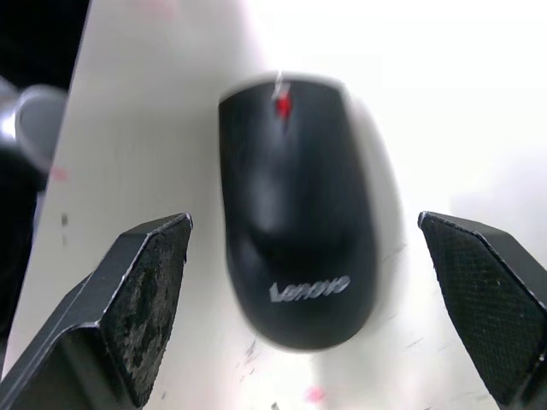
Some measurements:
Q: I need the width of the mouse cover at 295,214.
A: about 6.0 cm
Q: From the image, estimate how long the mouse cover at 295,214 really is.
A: about 10.9 cm
